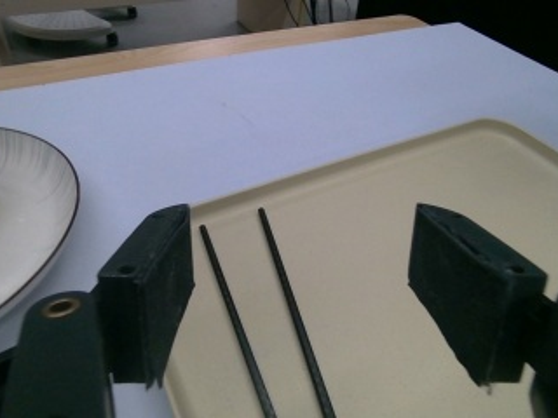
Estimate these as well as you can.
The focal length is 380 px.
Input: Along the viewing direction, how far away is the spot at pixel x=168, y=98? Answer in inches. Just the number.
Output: 14.3
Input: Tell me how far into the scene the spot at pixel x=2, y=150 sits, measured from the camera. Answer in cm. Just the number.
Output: 25.5
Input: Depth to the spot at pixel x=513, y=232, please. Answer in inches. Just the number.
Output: 11.4
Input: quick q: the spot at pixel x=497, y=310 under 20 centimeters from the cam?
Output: yes
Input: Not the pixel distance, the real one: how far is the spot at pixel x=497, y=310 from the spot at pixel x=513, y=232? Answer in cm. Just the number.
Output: 25.6
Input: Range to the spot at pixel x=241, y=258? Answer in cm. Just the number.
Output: 24.2
